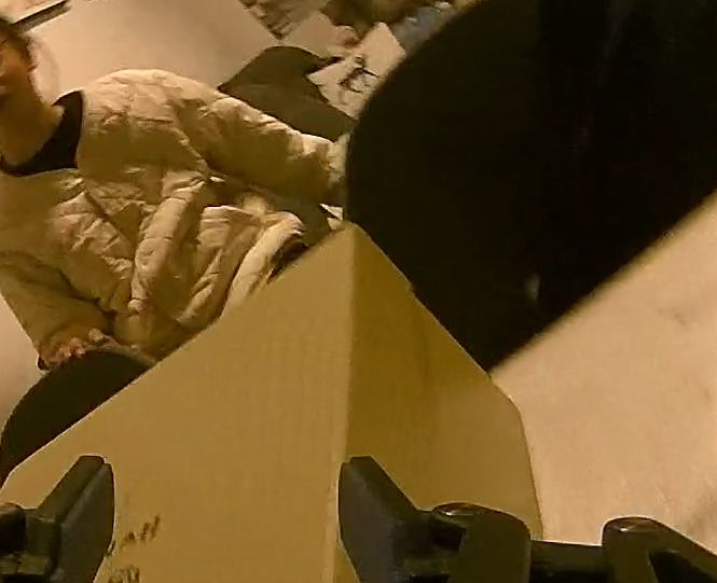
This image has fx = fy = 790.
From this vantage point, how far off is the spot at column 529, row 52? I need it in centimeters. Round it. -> The camera is 71 centimeters from the spot at column 529, row 52.
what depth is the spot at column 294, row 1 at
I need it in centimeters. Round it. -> Somewhere near 394 centimeters.
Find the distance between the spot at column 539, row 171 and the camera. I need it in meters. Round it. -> Depth: 0.74 meters.
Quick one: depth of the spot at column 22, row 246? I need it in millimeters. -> Looks like 1202 millimeters.
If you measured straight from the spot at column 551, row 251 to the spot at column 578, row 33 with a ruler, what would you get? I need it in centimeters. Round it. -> 20 centimeters or so.
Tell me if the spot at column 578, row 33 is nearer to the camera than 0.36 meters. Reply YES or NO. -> NO
